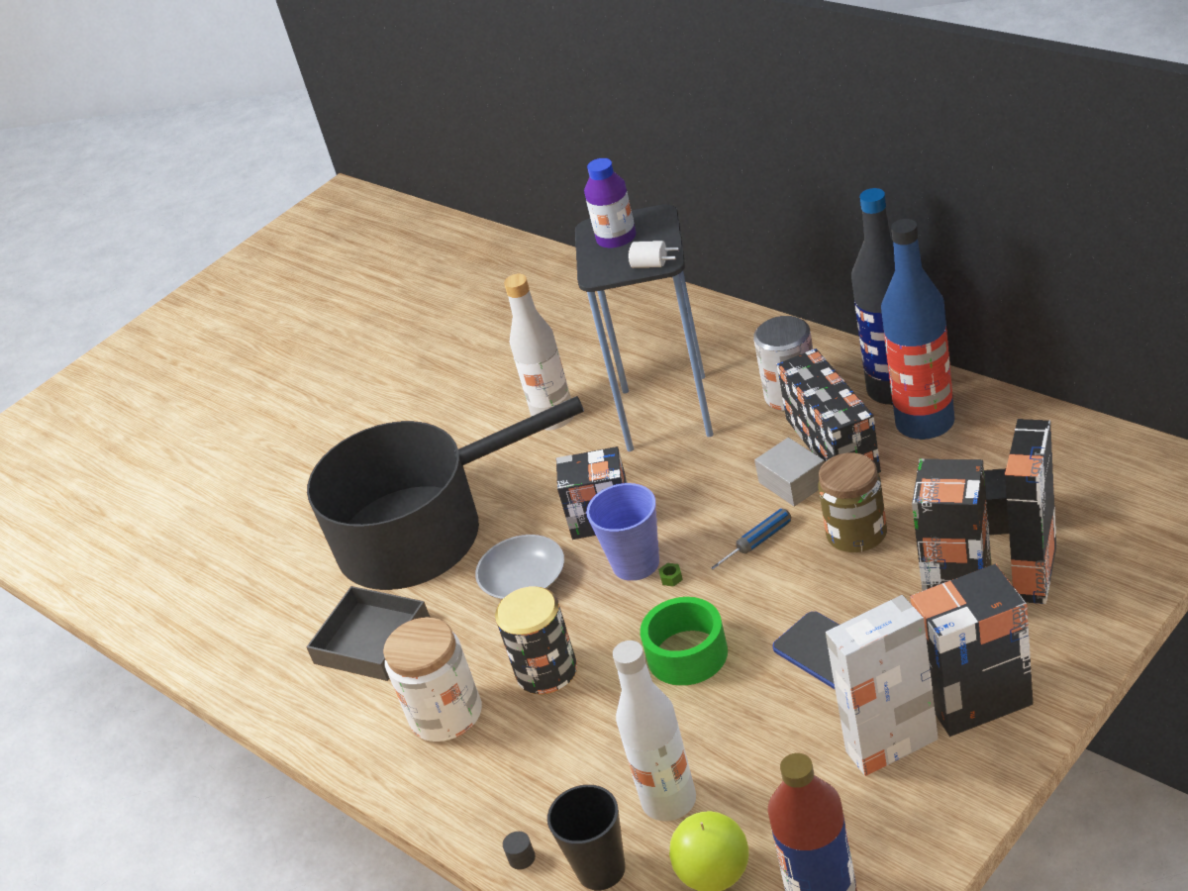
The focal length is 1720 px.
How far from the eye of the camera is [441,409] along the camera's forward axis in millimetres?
2449

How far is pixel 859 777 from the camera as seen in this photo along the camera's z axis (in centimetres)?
180.5

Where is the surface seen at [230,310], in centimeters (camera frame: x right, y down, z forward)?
(-58.6, -21.8, 276.8)

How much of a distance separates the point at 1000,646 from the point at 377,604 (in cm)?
79.1

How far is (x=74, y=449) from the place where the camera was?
2.558 metres

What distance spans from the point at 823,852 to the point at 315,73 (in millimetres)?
1774

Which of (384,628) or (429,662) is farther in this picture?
(384,628)

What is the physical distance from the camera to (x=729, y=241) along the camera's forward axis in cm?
244.1

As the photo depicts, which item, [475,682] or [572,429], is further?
[572,429]

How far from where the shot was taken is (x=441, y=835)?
1.861 meters

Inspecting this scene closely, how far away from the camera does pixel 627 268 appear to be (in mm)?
2123

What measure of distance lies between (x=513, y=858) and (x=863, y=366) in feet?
2.725

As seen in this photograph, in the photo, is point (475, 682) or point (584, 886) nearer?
point (584, 886)

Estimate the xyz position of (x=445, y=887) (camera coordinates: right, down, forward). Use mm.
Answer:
(-229, 684, 2658)

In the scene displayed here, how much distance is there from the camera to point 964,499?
1.829m

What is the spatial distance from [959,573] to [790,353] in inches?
17.44

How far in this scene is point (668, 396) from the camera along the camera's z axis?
7.756 feet
